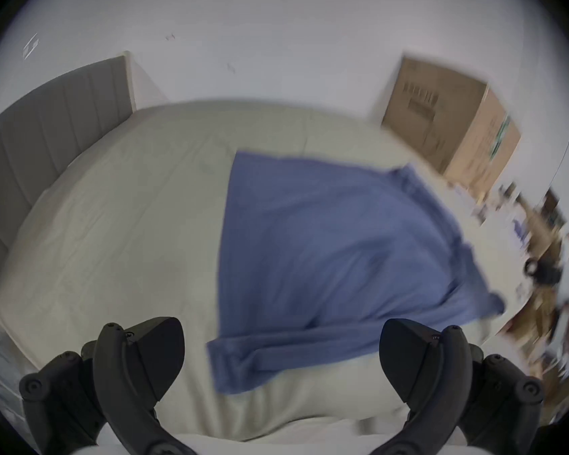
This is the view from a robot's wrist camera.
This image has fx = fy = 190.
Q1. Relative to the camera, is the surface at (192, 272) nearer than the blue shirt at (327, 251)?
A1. Yes

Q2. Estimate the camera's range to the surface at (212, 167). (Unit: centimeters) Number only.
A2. 38.1

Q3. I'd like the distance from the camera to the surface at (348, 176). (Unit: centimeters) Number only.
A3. 43.6

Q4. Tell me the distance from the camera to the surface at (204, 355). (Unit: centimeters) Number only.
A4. 16.6

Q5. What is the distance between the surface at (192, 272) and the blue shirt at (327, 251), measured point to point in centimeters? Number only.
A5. 19.2

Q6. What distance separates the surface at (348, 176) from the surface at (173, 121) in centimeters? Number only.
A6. 65.8

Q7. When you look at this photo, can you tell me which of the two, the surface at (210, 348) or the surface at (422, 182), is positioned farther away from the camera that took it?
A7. surface at (422, 182)

